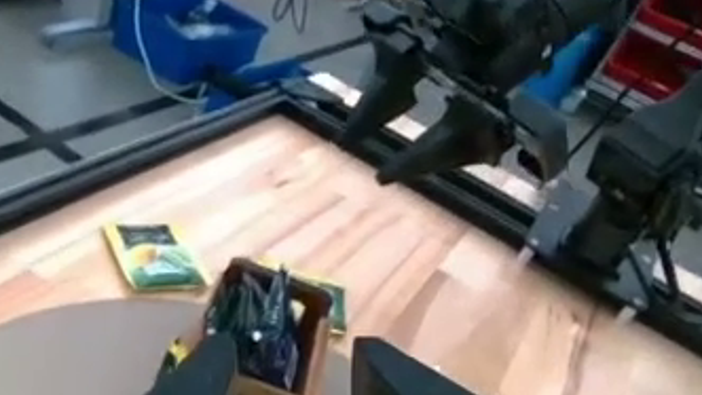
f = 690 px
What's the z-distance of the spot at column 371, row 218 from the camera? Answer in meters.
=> 0.676 m
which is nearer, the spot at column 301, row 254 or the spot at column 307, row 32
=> The spot at column 301, row 254
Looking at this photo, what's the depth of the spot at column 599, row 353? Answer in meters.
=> 0.631 m
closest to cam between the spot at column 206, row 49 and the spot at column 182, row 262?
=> The spot at column 182, row 262
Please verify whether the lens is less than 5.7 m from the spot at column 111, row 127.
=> Yes
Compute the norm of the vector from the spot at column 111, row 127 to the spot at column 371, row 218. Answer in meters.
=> 1.850 m
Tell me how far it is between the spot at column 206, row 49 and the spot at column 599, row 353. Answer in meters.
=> 2.357 m
